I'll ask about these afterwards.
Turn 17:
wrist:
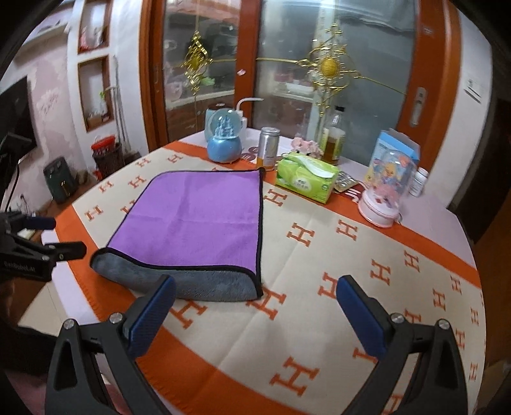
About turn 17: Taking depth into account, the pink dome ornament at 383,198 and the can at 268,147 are 31.4 cm apart.
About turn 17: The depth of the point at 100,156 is 100.2 cm.
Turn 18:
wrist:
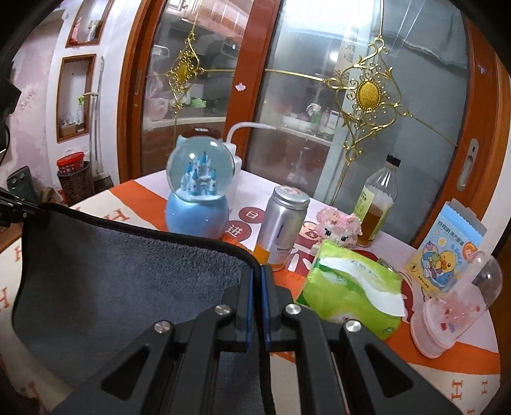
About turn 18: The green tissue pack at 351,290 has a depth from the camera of 18.4 cm.
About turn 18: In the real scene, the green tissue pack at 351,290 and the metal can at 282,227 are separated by 11.5 cm, point to point.
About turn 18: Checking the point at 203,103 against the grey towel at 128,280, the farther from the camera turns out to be the point at 203,103.
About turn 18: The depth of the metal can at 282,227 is 24.4 cm.
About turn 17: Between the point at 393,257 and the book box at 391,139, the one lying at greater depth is the book box at 391,139.
